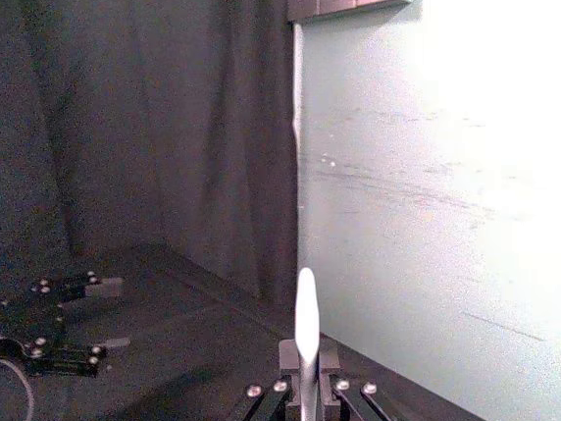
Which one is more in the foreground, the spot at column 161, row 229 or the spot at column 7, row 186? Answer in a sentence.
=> Of the spot at column 161, row 229 and the spot at column 7, row 186, nearest the camera position is the spot at column 7, row 186.
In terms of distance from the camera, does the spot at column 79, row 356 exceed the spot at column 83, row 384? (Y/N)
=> N
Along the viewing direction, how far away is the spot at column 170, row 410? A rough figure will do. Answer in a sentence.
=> The distance between the lens and the spot at column 170, row 410 is 15 inches.
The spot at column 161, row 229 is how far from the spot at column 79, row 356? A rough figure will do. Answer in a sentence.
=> The distance separating the spot at column 79, row 356 and the spot at column 161, row 229 is roughly 23 inches.
